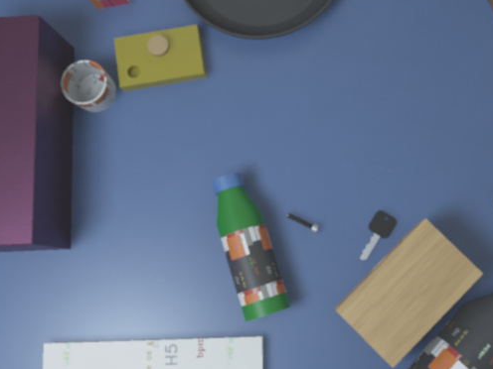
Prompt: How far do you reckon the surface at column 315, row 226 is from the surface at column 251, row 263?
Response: Around 7.8 cm

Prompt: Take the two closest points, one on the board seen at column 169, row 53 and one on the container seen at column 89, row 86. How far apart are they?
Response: Around 0.8 cm

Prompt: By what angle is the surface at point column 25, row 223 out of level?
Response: Around 0 degrees

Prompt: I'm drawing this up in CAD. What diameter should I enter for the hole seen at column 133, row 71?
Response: Around 1.3 cm

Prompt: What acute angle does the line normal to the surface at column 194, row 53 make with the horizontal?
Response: Around 90 degrees

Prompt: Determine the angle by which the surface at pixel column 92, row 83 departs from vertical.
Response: Around 90 degrees

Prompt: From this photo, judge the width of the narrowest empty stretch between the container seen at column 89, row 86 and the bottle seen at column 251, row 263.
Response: Around 13.9 cm

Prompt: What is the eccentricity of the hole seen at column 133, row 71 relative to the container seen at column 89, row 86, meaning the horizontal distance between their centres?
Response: Around 4.7 cm

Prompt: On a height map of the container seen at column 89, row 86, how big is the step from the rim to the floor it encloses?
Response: Around 3.5 cm

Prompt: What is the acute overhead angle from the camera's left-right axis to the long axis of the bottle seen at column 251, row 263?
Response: Around 73 degrees

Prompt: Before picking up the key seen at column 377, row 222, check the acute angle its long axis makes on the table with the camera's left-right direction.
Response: Around 57 degrees

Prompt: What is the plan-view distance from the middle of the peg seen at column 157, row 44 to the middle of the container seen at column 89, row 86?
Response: Around 8.1 cm

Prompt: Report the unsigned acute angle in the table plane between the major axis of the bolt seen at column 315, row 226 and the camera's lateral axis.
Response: Around 27 degrees

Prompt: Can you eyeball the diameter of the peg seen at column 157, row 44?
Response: Around 2.1 cm

